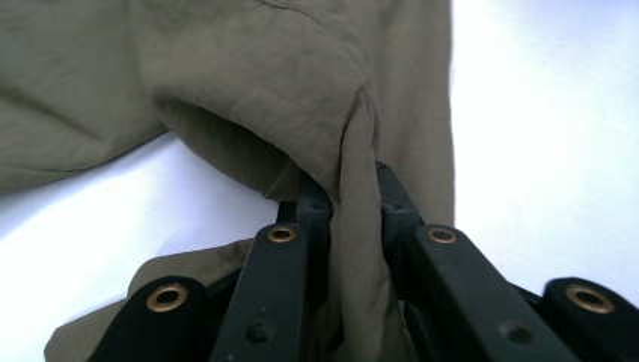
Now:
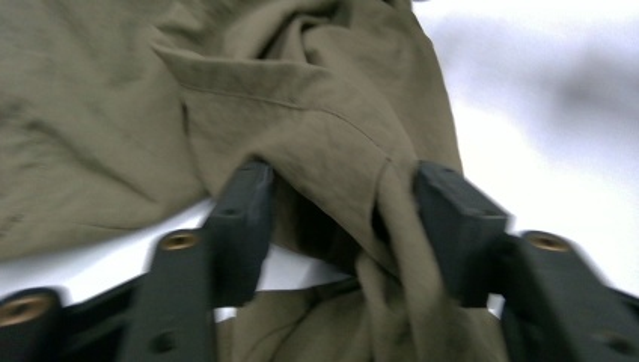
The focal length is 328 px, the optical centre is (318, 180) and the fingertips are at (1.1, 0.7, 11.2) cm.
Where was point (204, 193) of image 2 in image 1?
[159, 127]
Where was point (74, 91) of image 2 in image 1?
out of view
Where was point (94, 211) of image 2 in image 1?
[23, 152]
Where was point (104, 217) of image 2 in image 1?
[37, 158]
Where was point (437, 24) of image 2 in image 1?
out of view
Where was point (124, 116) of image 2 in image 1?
[53, 36]
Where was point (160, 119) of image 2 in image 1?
[102, 39]
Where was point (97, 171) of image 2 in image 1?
[22, 103]
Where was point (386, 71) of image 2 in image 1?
out of view
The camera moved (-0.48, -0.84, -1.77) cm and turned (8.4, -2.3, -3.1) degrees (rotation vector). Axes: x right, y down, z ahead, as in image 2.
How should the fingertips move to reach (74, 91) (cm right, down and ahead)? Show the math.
Match in image 1: out of view, so can't triangulate
Depth ≈ 15.1 cm
Right of the camera ≈ -11.4 cm
Down from the camera ≈ -4.2 cm
From the fingertips = (right, down, depth) - fingertips = (-11.4, -4.2, 15.1) - (1.1, 0.7, 11.2) = (-12.5, -4.9, 3.9) cm
Would the fingertips close on that exact spot? no
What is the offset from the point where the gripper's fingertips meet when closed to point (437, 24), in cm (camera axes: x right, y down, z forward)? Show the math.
Match in image 1: out of view, so can't triangulate
Depth ≈ 25.7 cm
Right of the camera ≈ 9.5 cm
Down from the camera ≈ -12.3 cm
From the fingertips = (right, down, depth) - fingertips = (9.5, -12.3, 25.7) - (1.1, 0.7, 11.2) = (8.4, -13.0, 14.5) cm
Would the fingertips close on that exact spot? no
